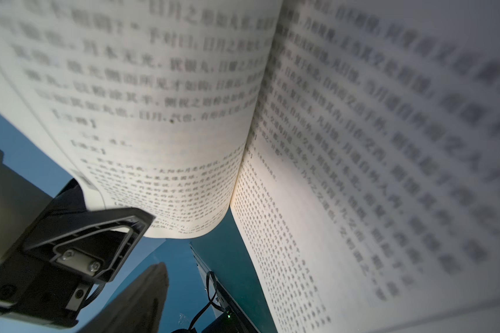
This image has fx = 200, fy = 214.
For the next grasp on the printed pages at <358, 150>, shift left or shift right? right
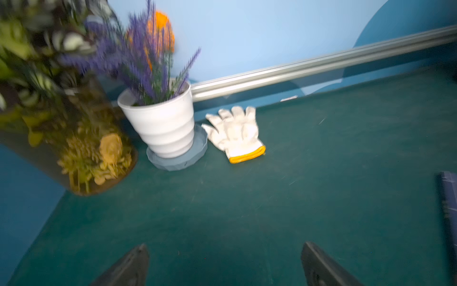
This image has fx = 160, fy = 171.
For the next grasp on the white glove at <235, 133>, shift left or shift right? right
